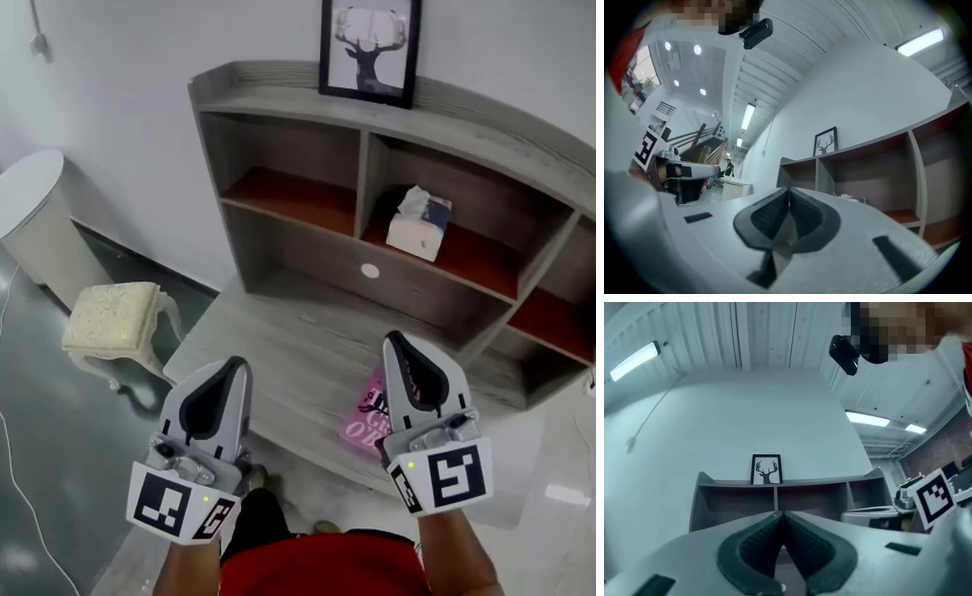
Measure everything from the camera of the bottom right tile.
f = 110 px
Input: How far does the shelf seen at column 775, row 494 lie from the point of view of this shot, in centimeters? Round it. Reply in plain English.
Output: The shelf seen at column 775, row 494 sits 39 cm from the camera.
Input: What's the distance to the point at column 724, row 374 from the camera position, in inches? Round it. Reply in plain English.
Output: Along the camera's viewing axis, the point at column 724, row 374 is 45 in out.
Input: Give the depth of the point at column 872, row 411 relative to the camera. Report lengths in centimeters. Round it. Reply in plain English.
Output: The point at column 872, row 411 appears at a camera distance of 216 cm.
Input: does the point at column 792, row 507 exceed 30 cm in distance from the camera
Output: yep
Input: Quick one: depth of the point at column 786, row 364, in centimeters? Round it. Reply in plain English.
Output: Along the camera's viewing axis, the point at column 786, row 364 is 137 cm out.
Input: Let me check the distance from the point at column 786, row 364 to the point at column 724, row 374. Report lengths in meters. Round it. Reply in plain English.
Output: The segment joining the point at column 786, row 364 and the point at column 724, row 374 has a length of 0.82 m.
